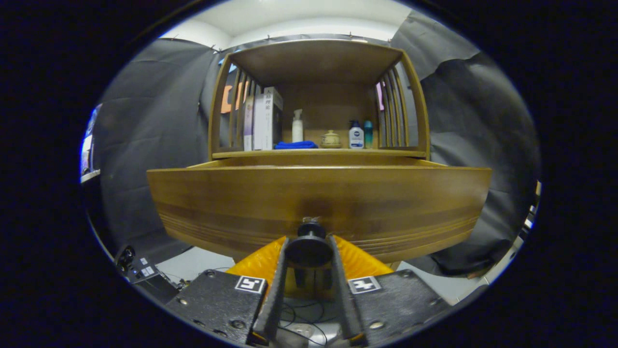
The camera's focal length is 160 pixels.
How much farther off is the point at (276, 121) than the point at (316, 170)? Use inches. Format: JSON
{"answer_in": 16}
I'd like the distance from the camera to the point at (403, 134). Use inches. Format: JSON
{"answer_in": 15}
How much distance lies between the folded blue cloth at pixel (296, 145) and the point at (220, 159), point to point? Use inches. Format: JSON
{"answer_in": 10}
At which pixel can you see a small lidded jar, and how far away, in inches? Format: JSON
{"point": [330, 139], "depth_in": 22}
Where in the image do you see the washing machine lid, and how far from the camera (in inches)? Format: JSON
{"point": null, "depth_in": null}
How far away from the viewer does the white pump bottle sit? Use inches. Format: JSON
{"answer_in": 23}
